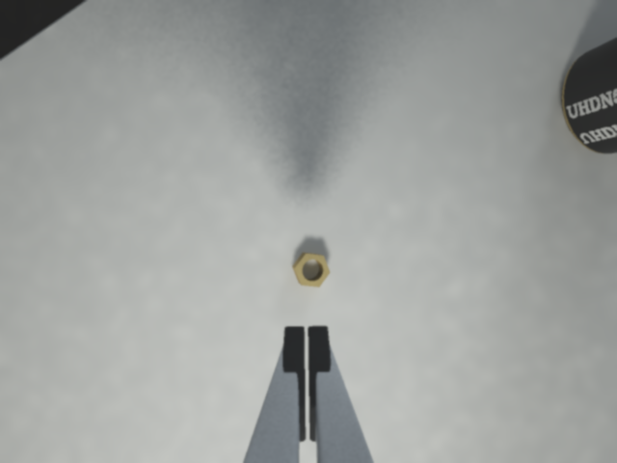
Does the nut at x=320, y=274 appear deeper in the image than point x=559, y=283?
A: No
B: Yes
Answer:
A: No
Does point x=499, y=51 appear deeper in the image than point x=276, y=351?
A: No
B: Yes
Answer:
B: Yes
Does point x=379, y=358 appear deeper in the image than point x=148, y=128?
A: Yes
B: No
Answer:
A: Yes
depth of point x=2, y=365
A: 0.27m
B: 0.15m
Answer:
B: 0.15m
how far away is point x=2, y=365 from the nut at x=320, y=274
A: 0.30m
B: 0.04m
C: 0.15m
D: 0.07m
Answer:
C: 0.15m
how far away is point x=193, y=458 from the camera in this shot
A: 0.17m
B: 1.31m
C: 0.66m
D: 0.33m
Answer:
A: 0.17m
